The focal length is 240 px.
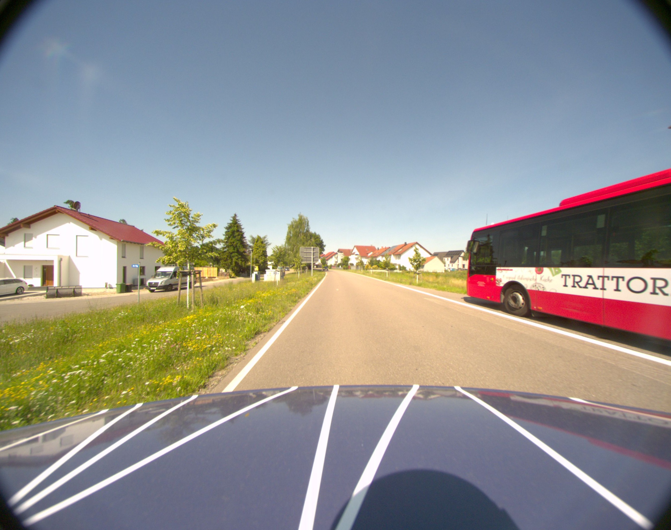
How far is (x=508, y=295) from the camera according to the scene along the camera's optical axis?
23.8 feet

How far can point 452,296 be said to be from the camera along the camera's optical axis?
12.5m

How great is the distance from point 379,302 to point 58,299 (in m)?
25.8

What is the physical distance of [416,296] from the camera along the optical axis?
12.2 metres

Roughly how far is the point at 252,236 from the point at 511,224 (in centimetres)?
7365

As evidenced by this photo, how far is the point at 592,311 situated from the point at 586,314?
0.11 m

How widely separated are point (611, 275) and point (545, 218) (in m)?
2.18

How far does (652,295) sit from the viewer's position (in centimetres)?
397

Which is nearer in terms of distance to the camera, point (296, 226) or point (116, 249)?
point (116, 249)

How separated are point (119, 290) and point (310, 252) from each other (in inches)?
900

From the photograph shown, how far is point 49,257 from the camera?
22.5 meters

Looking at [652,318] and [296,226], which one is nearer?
[652,318]

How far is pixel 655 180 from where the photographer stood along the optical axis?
13.4 ft

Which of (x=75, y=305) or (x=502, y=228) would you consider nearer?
(x=502, y=228)

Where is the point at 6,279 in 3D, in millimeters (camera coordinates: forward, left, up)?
(19518, 27391, -1001)

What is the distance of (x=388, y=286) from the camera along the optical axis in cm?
1845

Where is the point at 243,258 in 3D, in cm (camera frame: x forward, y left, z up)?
(5110, 2020, 204)

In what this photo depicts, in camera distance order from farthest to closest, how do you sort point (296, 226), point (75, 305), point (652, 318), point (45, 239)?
point (296, 226) > point (45, 239) > point (75, 305) > point (652, 318)

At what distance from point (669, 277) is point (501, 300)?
12.8ft

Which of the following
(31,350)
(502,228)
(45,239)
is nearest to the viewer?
(31,350)

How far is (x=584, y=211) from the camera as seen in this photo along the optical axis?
517cm

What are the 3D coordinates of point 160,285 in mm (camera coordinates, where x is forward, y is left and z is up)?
(23014, 17175, -1784)

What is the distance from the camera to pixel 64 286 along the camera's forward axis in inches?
916
